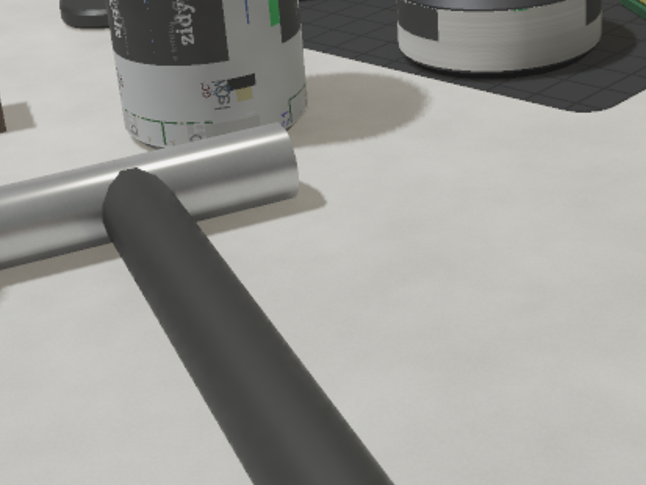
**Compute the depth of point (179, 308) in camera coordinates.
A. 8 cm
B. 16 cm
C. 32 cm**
C. 32 cm

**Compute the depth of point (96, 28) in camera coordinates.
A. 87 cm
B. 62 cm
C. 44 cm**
B. 62 cm

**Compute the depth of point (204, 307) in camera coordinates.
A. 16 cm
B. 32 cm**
B. 32 cm

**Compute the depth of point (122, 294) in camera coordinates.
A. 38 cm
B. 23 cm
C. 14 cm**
A. 38 cm

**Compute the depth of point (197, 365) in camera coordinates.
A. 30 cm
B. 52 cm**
A. 30 cm

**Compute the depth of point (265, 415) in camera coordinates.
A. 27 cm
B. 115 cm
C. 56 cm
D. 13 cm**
A. 27 cm

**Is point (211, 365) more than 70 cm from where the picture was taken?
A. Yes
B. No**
B. No

